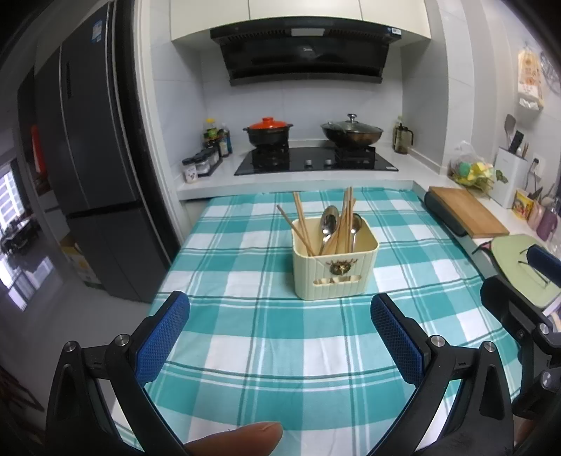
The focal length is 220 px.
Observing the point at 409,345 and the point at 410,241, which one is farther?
the point at 410,241

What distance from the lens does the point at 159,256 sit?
0.988 meters

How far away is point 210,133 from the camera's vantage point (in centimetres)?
108.8

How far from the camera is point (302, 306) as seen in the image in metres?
0.421

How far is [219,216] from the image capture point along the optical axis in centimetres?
74.1

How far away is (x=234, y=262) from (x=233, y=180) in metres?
0.436

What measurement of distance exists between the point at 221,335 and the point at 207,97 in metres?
1.302

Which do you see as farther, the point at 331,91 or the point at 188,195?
the point at 331,91

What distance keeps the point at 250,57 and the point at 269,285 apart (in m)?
1.079

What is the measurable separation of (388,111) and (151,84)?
1303mm

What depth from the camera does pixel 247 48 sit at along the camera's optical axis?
2.567 ft

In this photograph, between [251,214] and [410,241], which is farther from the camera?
[251,214]

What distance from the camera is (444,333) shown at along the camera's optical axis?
306mm

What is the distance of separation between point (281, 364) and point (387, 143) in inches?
55.34

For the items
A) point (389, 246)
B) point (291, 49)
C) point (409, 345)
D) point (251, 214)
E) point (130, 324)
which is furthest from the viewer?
point (130, 324)

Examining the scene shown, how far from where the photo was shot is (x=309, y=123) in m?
1.195

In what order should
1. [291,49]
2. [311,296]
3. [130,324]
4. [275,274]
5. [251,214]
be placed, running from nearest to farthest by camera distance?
[311,296], [275,274], [251,214], [291,49], [130,324]

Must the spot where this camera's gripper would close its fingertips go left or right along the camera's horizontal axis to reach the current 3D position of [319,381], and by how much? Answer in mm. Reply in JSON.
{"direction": "right", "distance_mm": 67}

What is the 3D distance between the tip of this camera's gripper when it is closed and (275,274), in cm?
37.4

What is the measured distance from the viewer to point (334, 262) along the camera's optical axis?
36.7 centimetres

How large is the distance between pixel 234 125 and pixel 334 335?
4.140 ft

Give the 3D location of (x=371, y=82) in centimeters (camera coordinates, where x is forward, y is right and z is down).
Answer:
(94.5, 53.8, -86.8)

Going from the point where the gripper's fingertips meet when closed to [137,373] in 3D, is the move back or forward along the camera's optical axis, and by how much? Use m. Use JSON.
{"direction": "back", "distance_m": 0.076}

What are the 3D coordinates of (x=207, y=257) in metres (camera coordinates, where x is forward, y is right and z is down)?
(0.571, -0.197, 0.068)

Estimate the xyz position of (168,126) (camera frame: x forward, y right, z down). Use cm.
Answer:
(74.9, -46.5, -44.7)

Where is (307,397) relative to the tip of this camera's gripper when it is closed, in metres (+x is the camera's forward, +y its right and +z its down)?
(0.136, 0.045, 0.225)

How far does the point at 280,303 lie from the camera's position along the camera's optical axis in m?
0.432
